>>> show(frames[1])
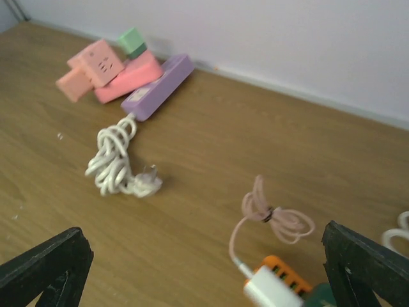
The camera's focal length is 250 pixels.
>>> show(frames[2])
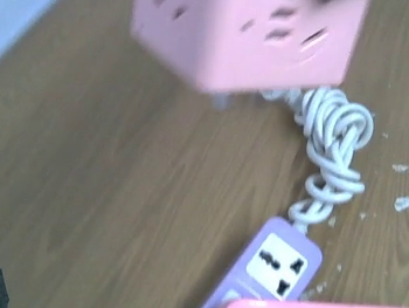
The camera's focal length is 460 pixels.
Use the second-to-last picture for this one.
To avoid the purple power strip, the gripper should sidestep right.
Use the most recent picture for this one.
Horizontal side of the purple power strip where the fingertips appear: left
